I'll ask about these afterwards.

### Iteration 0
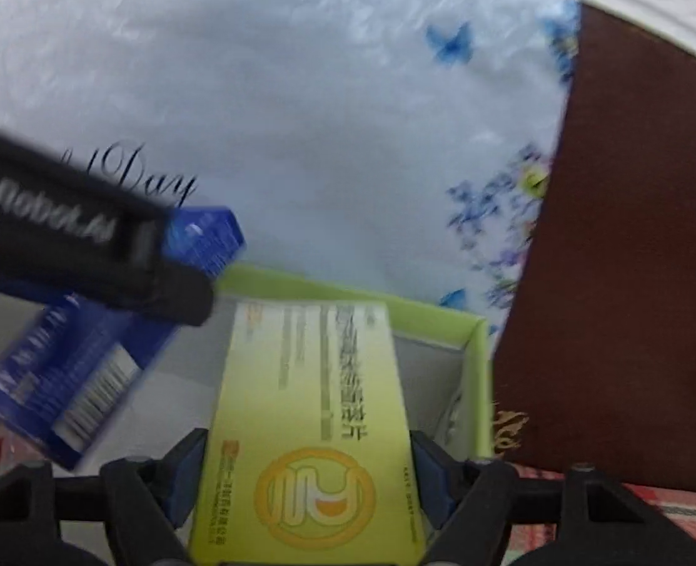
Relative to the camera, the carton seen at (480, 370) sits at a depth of eighteen centimetres.
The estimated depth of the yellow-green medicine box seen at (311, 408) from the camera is thirteen centimetres.
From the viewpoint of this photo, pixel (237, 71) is eighteen centimetres away.

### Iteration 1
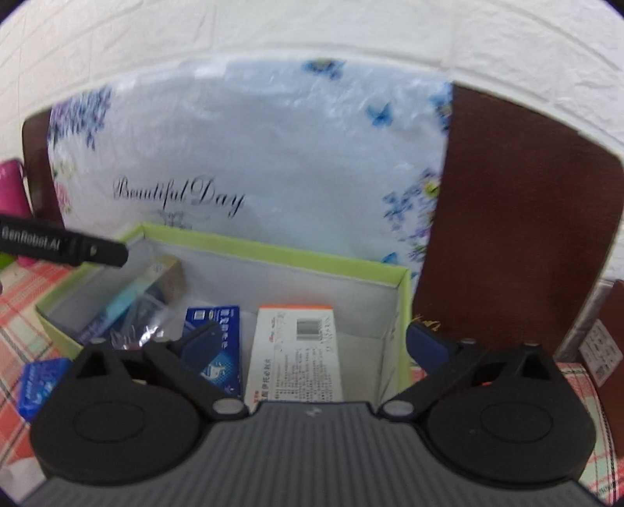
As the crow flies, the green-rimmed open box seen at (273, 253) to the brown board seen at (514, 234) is twenty-one centimetres.
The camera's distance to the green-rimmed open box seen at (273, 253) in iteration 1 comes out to twenty-five centimetres.
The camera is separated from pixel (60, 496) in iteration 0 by seven centimetres.
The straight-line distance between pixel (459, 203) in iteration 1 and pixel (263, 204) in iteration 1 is sixteen centimetres.
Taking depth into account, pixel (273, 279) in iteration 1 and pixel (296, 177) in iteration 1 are ten centimetres apart.
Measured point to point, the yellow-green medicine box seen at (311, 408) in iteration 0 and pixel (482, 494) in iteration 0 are seven centimetres apart.
